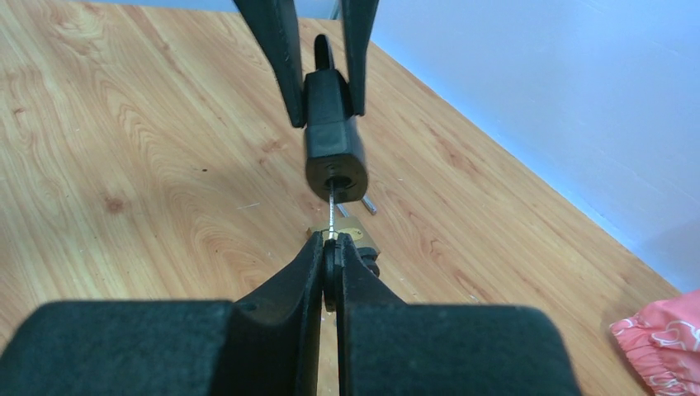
The spot at <26, 50> and the spot at <612, 283>: which is further from the camera? Answer in a sentence.
Between the spot at <26, 50> and the spot at <612, 283>, the one lying at greater depth is the spot at <612, 283>.
Estimate the distance between the camera and the spot at <641, 183>. No need to be exact. Answer in a sentence.
In this image, the depth of the spot at <641, 183> is roughly 535 millimetres.
In terms of distance to the camera, which is greater: the spot at <333, 81> or the spot at <383, 40>? Answer in a sentence.
Depth comparison of the spot at <333, 81> and the spot at <383, 40>: the farther is the spot at <383, 40>.
How far into the scene is the spot at <334, 268>, counting from the camera? No need to be exact. Answer in a sentence.
From the viewpoint of this photo, the spot at <334, 268> is 106 millimetres away.
What is the depth value of the spot at <170, 269>? No need to be exact. Answer in a sentence.
The depth of the spot at <170, 269> is 257 millimetres.
The spot at <26, 50> and the spot at <334, 268>: distance? No need to be exact. Answer in a sentence.
The straight-line distance between the spot at <26, 50> and the spot at <334, 268> is 440 millimetres.
